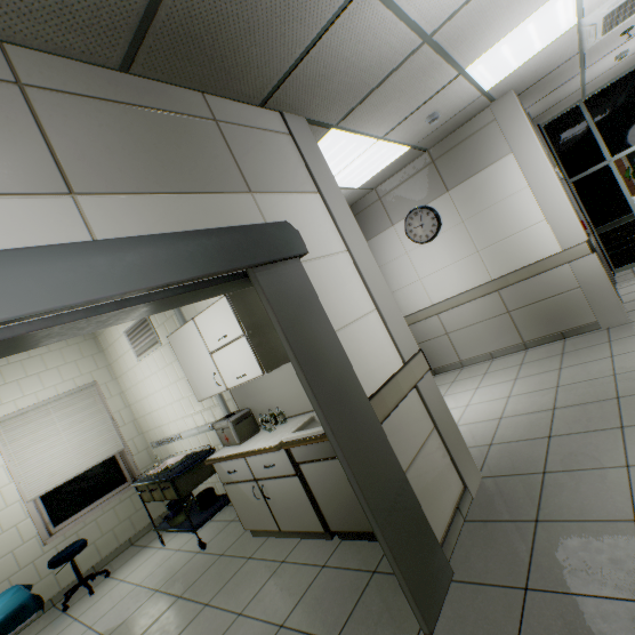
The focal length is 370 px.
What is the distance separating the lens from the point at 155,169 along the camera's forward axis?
71.2 inches

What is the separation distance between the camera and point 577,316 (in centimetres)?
490

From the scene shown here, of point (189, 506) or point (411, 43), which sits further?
point (189, 506)

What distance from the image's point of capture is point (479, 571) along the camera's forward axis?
83.8 inches

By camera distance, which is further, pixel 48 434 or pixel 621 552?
pixel 48 434

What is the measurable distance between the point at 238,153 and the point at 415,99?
7.59 feet

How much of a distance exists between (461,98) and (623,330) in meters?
3.37

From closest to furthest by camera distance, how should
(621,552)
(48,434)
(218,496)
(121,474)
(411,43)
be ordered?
(621,552) < (411,43) < (218,496) < (48,434) < (121,474)

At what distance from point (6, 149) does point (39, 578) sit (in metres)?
5.56

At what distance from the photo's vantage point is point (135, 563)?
4662 millimetres

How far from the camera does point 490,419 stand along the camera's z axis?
383 centimetres

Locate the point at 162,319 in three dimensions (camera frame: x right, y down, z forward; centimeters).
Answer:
(-199, 2, 474)

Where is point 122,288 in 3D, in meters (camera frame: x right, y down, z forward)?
(-0.72, -0.11, 1.36)

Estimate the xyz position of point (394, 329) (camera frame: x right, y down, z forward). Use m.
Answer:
(0.60, 0.09, 2.83)

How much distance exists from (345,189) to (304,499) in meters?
4.15

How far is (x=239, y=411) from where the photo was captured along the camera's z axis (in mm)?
3904

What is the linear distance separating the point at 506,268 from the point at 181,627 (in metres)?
5.48

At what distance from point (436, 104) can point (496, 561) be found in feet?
13.8

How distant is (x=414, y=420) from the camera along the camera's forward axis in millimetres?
2617

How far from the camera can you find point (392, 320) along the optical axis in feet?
9.36

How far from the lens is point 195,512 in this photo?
4.57m

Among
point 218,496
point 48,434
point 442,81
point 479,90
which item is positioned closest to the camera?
point 442,81

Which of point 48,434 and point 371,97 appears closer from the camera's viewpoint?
point 371,97
